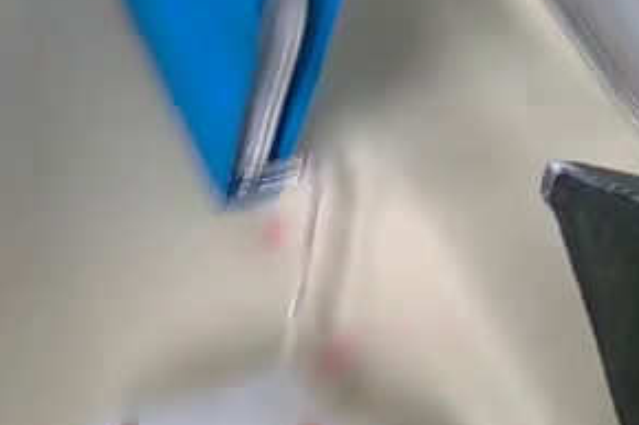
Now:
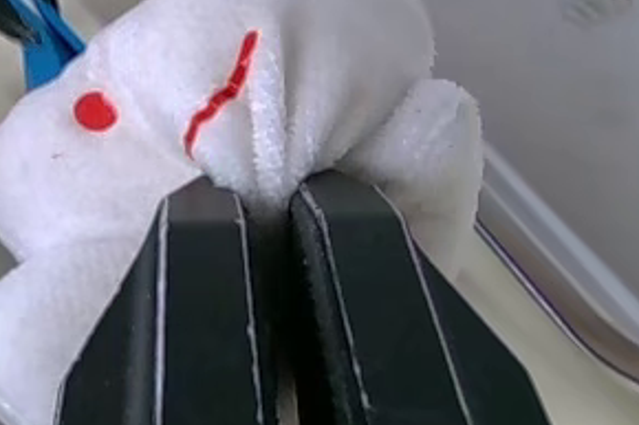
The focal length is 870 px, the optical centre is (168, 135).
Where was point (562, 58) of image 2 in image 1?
out of view
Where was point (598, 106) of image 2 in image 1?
out of view
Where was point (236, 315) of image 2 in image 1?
on the gripper
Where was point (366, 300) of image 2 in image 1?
on the gripper
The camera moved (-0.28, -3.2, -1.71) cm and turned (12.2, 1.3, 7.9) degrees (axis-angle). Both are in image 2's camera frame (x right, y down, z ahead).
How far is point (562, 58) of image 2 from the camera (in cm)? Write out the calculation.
Match in image 1: out of view, so can't triangulate
Depth by eye ≈ 30.6 cm
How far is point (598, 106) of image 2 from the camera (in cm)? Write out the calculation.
Match in image 1: out of view, so can't triangulate
Depth by eye ≈ 28.9 cm
